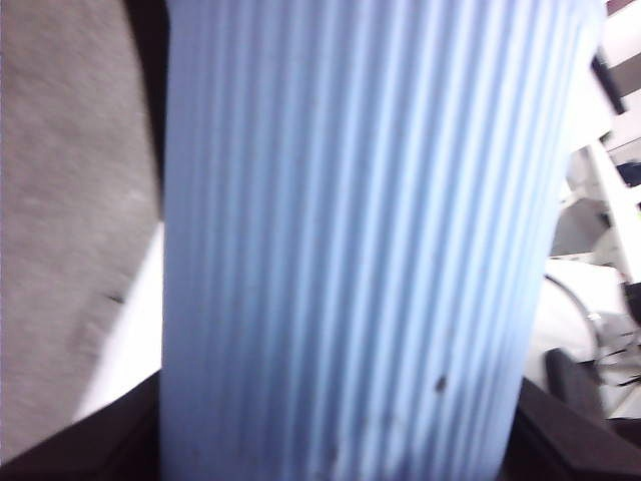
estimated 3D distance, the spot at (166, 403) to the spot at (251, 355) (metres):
0.024
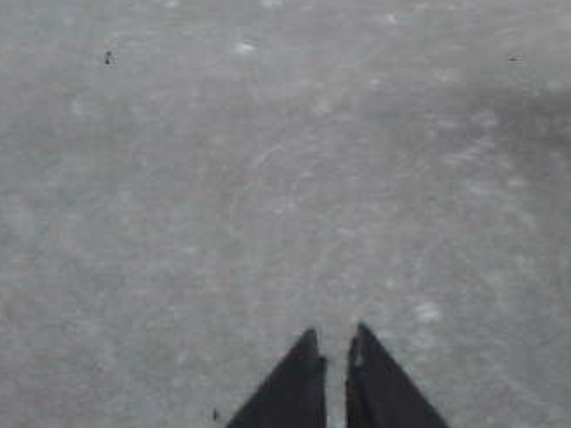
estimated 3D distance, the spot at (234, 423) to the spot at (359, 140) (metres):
0.301
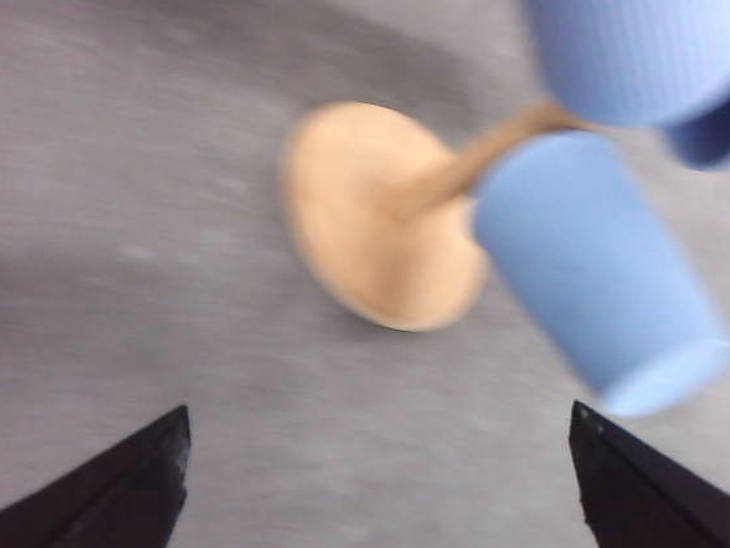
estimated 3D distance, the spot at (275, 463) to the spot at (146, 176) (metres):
0.160
